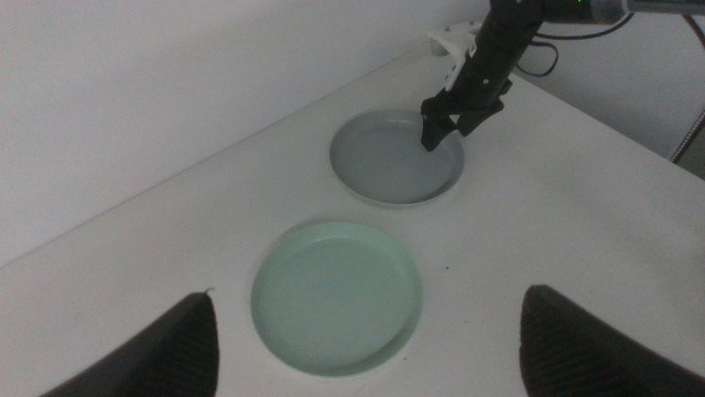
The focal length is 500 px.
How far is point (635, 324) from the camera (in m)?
0.544
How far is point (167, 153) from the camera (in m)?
0.673
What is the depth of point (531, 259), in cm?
60.1
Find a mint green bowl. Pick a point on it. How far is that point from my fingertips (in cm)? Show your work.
Where the fingertips would meet: at (368, 328), depth ≈ 11.9 cm
Mint green bowl: at (336, 303), depth ≈ 56.4 cm
Ahead = object depth - fingertip depth = 56.4 - 11.9 = 44.5 cm
Right of the fingertips ≈ -2.2 cm
Down from the fingertips ≈ 8.8 cm
Straight-line distance = √(ahead² + right² + down²) = √(44.5² + (-2.2)² + 8.8²) = 45.4 cm
